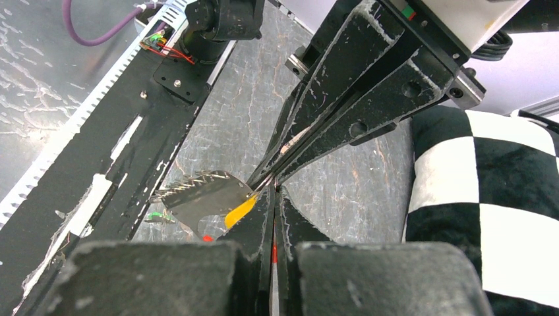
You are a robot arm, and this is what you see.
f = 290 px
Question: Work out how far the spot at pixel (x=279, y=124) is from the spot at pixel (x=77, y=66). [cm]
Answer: ~32.9 centimeters.

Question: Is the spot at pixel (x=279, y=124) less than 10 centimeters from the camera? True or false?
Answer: False.

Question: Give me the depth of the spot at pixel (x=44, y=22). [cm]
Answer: ~36.1 centimeters.

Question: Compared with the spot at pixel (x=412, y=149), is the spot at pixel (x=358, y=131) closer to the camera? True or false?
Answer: True.

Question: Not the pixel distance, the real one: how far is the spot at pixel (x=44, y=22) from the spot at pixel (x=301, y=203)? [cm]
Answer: ~44.6 centimeters.

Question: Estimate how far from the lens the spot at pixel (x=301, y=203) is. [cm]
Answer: ~50.3 centimeters.

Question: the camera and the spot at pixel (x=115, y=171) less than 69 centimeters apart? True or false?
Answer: True.

